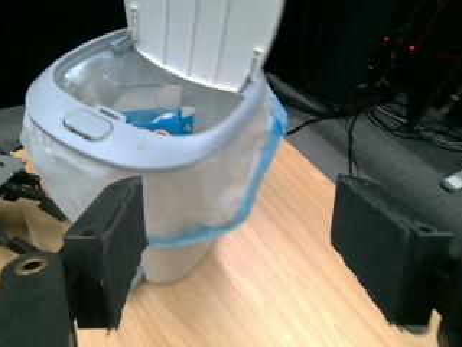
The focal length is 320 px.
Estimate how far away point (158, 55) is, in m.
0.348
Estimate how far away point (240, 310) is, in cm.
39.9
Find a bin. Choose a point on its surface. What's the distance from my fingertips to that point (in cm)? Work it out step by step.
Where the fingertips would meet: pixel (236, 191), depth ≈ 11.2 cm
Bin: pixel (145, 145), depth ≈ 22.9 cm
Ahead = object depth − fingertip depth = 22.9 − 11.2 = 11.7 cm
Right of the fingertips ≈ -5.7 cm
Down from the fingertips ≈ -2.7 cm
Distance = √(ahead² + right² + down²) = √(11.7² + (-5.7)² + (-2.7)²) = 13.3 cm
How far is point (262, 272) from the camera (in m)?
0.436
